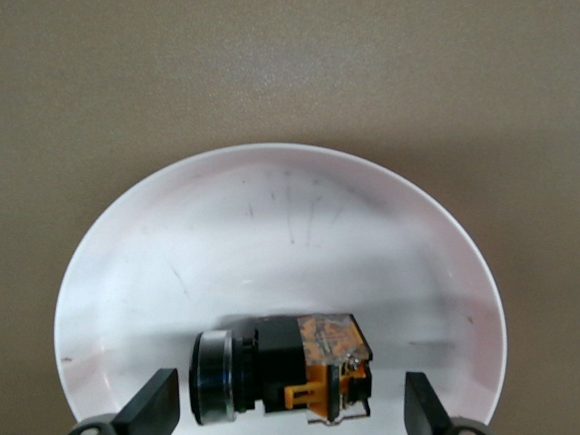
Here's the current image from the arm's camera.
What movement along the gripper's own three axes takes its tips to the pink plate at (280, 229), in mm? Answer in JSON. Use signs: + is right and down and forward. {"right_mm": -6, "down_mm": -65, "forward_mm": 3}
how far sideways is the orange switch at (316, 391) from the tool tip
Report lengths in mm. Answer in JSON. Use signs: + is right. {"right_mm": 9}
